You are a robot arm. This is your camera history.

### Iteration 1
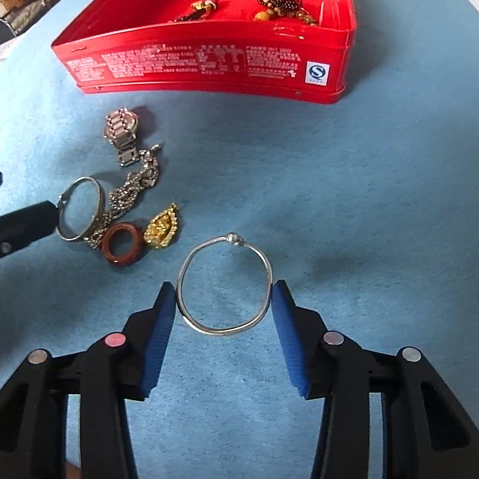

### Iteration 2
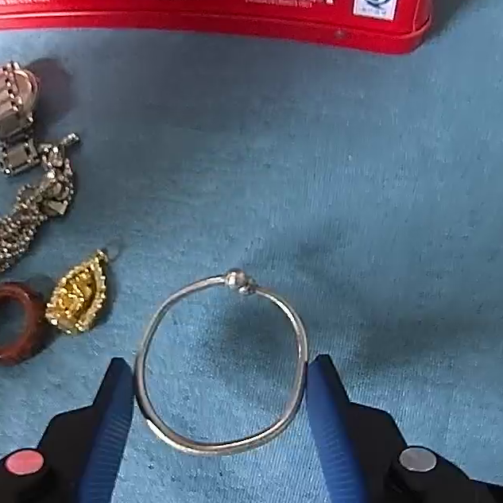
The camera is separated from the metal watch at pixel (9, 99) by 17.5 cm.
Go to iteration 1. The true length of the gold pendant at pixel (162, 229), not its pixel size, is 3.0 cm.
